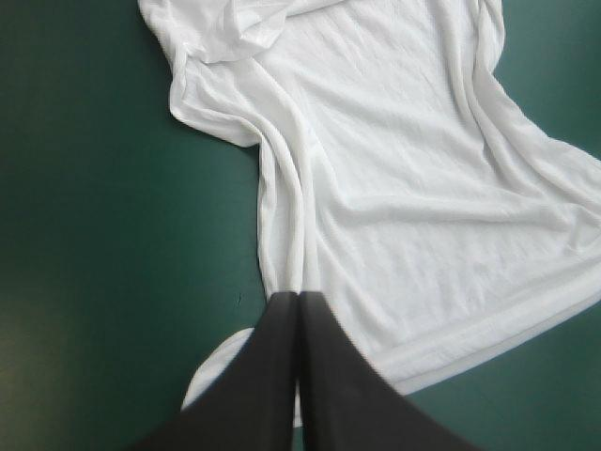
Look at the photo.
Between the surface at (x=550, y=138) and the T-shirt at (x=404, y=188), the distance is 152 millimeters.
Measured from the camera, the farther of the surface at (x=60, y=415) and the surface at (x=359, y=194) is the surface at (x=359, y=194).
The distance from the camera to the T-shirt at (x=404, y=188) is 388 millimeters.
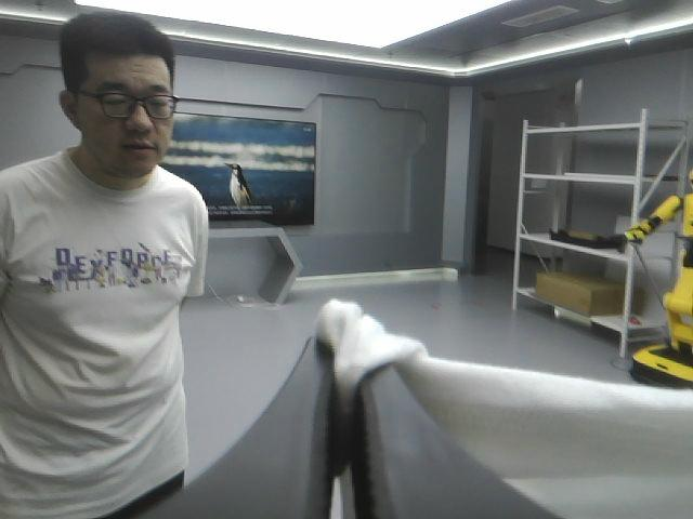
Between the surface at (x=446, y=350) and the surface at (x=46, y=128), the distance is 3209 millimeters.
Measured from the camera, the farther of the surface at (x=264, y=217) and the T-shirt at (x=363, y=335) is the surface at (x=264, y=217).
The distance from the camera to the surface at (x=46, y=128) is 3817 millimeters.
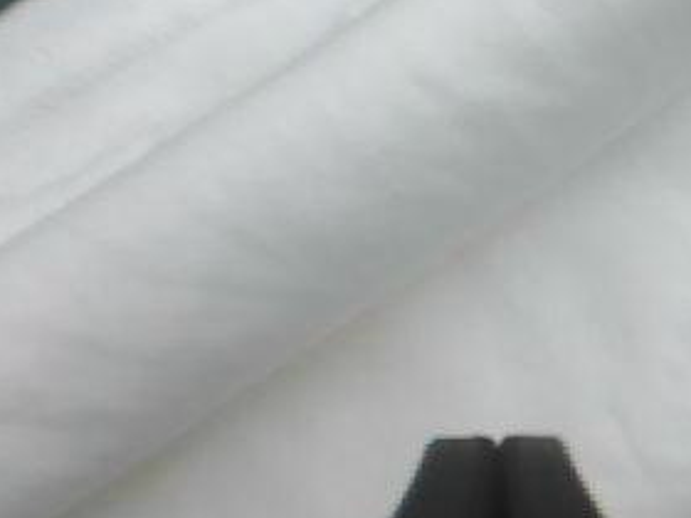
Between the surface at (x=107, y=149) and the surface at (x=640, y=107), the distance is 87 millimeters.
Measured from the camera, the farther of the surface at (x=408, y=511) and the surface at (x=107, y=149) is the surface at (x=107, y=149).
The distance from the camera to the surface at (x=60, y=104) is 205 millimeters.
